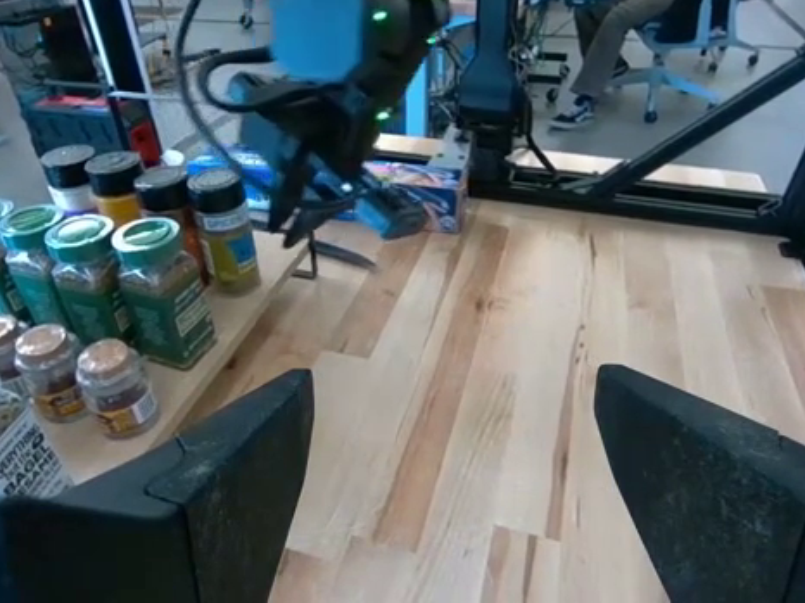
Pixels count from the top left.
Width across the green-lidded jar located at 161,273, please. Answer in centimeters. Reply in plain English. Approximately 5.3 centimeters.
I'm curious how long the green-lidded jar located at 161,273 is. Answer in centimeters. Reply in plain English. Around 11.4 centimeters, longest side.
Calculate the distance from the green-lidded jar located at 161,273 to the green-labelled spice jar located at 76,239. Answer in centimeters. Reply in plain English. ~6.0 centimeters
